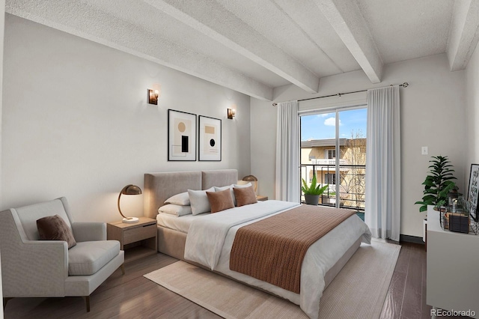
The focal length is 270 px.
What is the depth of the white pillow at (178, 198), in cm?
384.2
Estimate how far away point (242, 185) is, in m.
4.527
